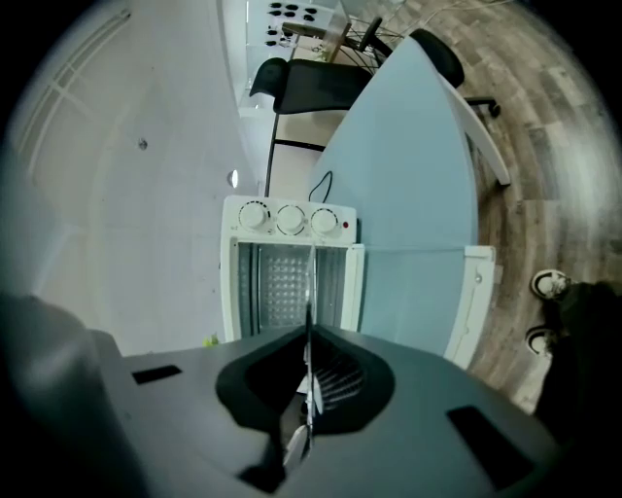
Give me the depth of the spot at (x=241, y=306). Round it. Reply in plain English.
Roughly 27 cm from the viewpoint.
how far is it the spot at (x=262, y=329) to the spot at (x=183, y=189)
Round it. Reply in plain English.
About 404 cm, straight-line.
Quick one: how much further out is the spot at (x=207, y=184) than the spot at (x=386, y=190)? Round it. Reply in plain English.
Around 329 cm, I think.
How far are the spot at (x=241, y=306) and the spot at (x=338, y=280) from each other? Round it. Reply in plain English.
It's about 23 cm.
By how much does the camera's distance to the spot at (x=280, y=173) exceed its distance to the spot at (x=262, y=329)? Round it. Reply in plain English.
The spot at (x=280, y=173) is farther by 34 cm.
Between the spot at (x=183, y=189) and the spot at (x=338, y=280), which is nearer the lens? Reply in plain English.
That's the spot at (x=338, y=280).
